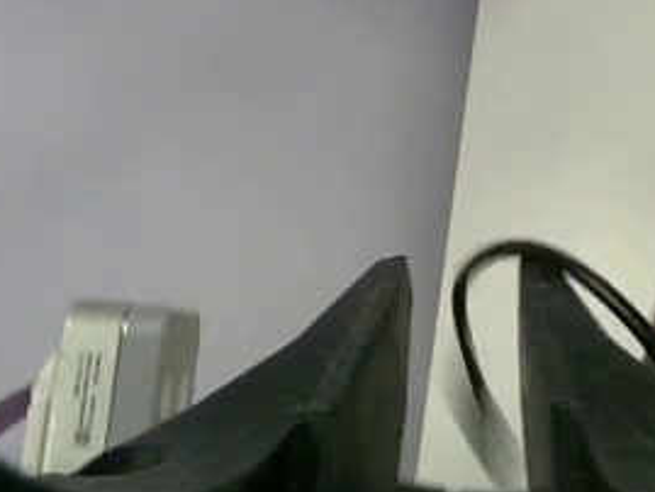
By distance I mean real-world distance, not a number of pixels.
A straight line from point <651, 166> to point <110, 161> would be 17 inches long.
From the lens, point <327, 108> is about 32 inches away.
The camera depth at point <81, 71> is 30 inches.
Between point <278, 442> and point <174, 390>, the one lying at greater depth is point <174, 390>.
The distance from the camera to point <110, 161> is 30 inches.
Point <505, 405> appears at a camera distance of 24 inches.
